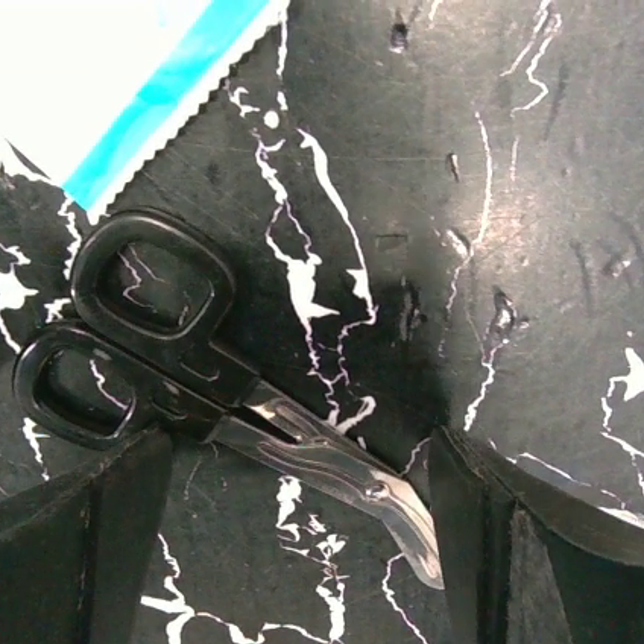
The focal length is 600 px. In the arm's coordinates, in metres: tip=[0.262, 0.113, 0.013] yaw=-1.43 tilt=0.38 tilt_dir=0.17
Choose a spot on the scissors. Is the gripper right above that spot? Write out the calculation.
Scissors: at (189, 386)
Spot straight below the gripper: (298, 436)
Offset right in the picture ≈ -0.025 m
Offset up in the picture ≈ 0.016 m
Picture right, in the arm's axes = (cos(yaw), sin(yaw)) = (cos(-1.43), sin(-1.43)) = (0.140, -0.990)
Picture up, in the arm's axes = (-sin(yaw), cos(yaw)) = (0.990, 0.140)
Move = offset right × picture right + offset up × picture up = -0.025 × (0.140, -0.990) + 0.016 × (0.990, 0.140) = (0.012, 0.027) m
Target = tip + move = (0.262, 0.113) + (0.012, 0.027) = (0.274, 0.140) m
Length of the move = √(0.012² + 0.027²) = 0.030 m
Lined up (within 0.02 m)? 0.030 ≥ 0.02, so no
